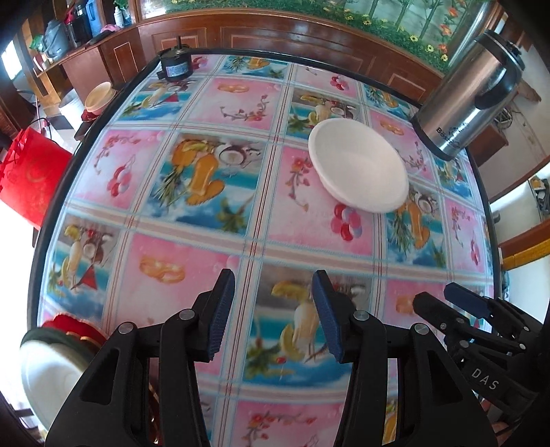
Question: Give me the range from the camera to the white bowl located at (358, 165).
(A) 43 cm
(B) 25 cm
(C) 15 cm
Answer: B

Question: Give me the range from the camera to the small black motor located at (175, 67).
(A) 27 cm
(B) 6 cm
(C) 59 cm
(D) 12 cm
Answer: A

Question: Give me the range from the camera to the point at (384, 195).
(A) 46 cm
(B) 22 cm
(C) 96 cm
Answer: B

Question: Give me the range from the camera to the point at (448, 242).
(A) 17 cm
(B) 25 cm
Answer: B

Question: Give me the range from the camera to the point at (348, 185).
(A) 11 cm
(B) 25 cm
Answer: B

Question: Give me the range from the camera to the point at (259, 338).
(A) 30 cm
(B) 11 cm
(C) 49 cm
(D) 18 cm
Answer: D

